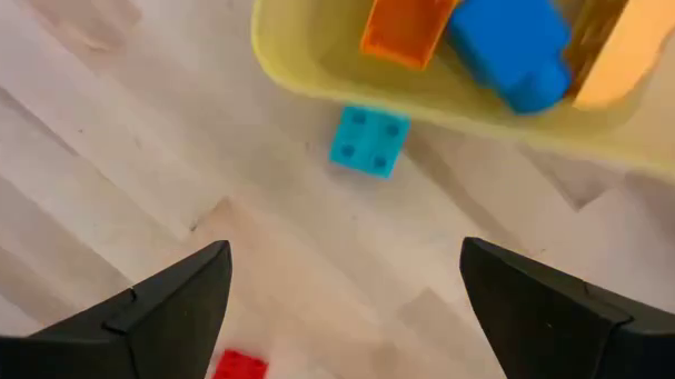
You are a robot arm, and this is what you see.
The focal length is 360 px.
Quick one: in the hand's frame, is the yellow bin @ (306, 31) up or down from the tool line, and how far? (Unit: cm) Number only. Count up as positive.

7.0

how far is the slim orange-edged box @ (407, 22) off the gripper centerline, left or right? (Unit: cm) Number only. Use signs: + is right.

2.6

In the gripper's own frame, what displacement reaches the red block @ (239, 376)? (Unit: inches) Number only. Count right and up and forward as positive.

(-2.4, -5.0, 3.0)

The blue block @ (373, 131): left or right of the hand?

right

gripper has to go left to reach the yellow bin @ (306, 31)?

yes

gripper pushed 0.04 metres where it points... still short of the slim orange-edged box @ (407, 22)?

yes

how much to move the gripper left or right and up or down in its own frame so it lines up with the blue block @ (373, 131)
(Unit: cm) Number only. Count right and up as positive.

(1.4, 2.5)

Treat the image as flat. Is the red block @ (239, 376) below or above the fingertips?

below

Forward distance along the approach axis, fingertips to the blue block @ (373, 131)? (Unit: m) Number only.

0.076

